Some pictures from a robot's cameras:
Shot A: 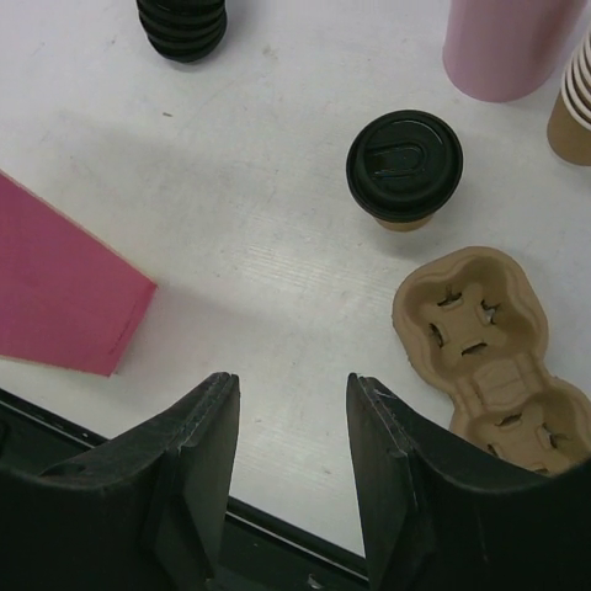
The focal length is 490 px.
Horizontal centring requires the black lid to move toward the left.
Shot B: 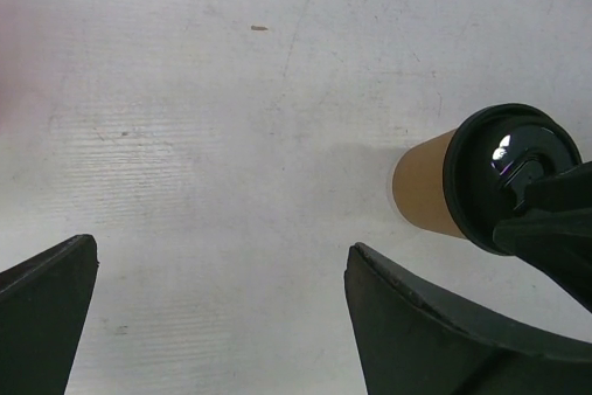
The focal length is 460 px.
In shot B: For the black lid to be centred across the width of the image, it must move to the left.
